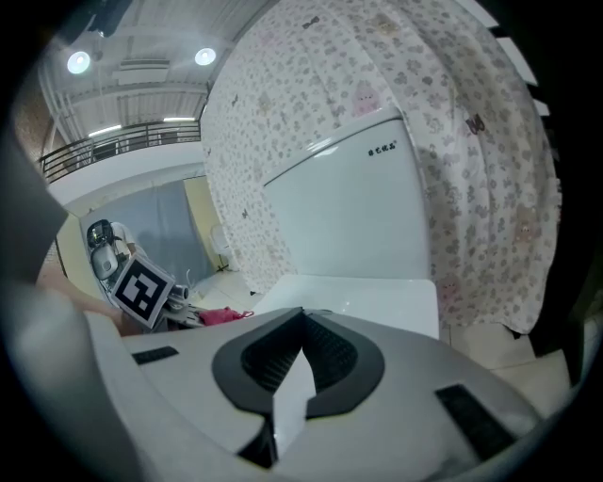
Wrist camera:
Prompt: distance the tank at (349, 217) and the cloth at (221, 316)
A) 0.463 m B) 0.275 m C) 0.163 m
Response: B

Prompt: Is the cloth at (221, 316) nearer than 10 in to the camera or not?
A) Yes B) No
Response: A

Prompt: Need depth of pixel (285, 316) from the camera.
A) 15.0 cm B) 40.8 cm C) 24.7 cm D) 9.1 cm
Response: D

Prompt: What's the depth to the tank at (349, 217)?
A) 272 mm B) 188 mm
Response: A

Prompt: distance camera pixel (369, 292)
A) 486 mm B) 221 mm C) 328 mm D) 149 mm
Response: B

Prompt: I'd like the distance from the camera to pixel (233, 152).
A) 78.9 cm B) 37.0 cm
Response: A

